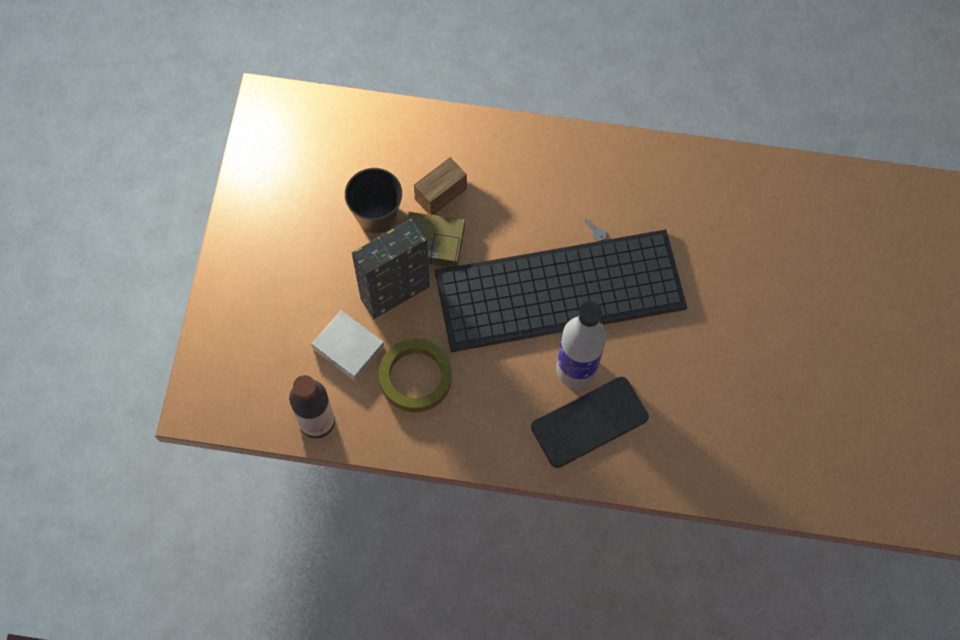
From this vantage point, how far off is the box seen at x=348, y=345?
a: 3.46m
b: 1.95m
b
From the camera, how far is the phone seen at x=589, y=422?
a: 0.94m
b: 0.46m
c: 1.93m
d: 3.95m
c
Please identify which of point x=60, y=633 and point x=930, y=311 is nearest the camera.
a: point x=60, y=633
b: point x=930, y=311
b
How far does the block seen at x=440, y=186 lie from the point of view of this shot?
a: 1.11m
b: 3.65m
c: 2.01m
c
